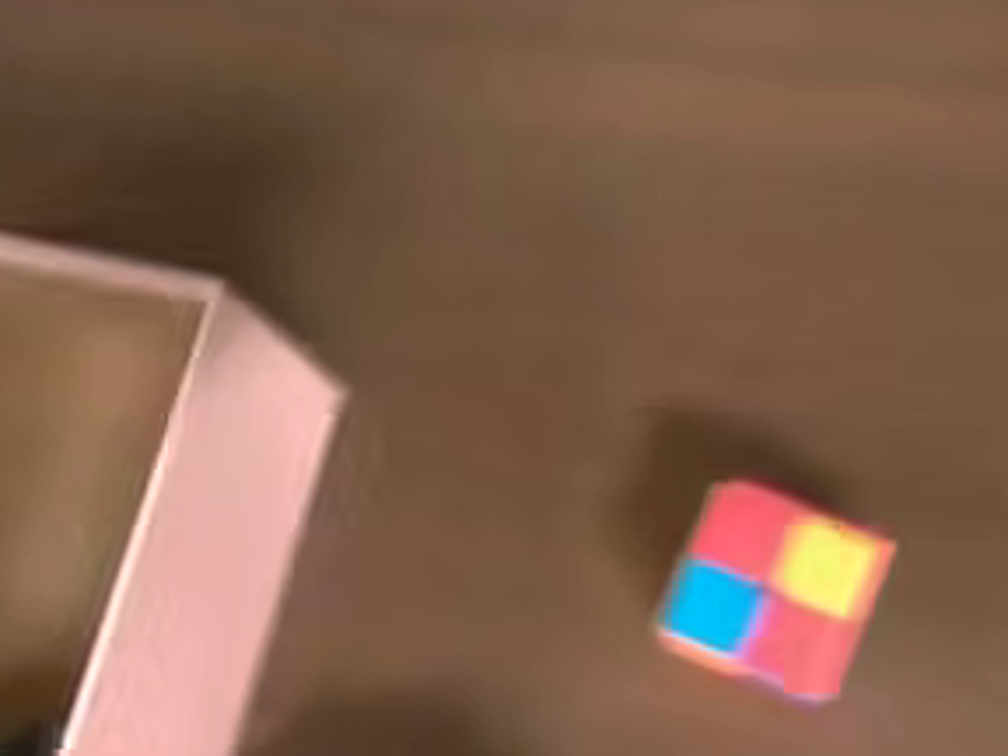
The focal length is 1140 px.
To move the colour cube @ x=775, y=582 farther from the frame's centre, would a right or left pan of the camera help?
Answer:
left
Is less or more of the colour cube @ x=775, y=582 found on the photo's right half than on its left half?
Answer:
more
